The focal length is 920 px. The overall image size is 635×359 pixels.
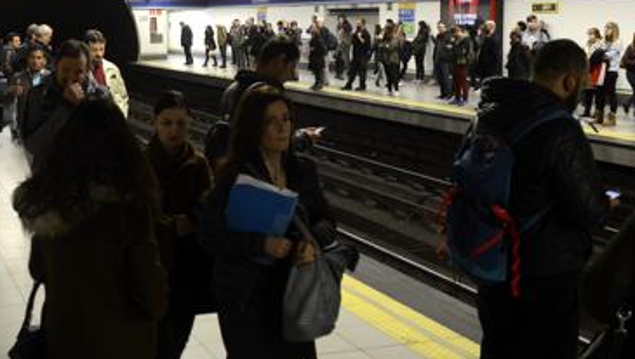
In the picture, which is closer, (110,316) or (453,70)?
(110,316)

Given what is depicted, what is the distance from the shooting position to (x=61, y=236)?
2740 mm

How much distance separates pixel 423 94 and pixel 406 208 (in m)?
9.95

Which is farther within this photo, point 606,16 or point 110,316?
point 606,16

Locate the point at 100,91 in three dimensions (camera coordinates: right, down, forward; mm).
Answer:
(-1261, -510, 5269)

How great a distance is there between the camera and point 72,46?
484cm

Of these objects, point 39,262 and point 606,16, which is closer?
point 39,262

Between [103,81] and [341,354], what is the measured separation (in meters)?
2.83

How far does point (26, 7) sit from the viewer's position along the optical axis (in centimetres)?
2964

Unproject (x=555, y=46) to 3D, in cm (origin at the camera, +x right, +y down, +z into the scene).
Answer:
(86, -48, 337)

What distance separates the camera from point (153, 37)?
4353 centimetres

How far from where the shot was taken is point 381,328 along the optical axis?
5.83 metres

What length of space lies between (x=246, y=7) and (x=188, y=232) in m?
36.5

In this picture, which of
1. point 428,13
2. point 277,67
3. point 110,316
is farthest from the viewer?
point 428,13

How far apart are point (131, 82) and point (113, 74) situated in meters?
29.8

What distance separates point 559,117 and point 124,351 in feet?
5.56

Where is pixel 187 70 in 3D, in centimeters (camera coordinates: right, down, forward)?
(-486, -405, 3402)

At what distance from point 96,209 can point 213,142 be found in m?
1.53

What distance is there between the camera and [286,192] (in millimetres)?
3332

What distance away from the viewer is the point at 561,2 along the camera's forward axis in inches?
920

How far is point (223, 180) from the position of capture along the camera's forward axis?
340 cm

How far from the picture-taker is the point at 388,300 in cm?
655

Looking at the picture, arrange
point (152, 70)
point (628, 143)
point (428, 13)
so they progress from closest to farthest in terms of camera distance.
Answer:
point (628, 143) < point (428, 13) < point (152, 70)
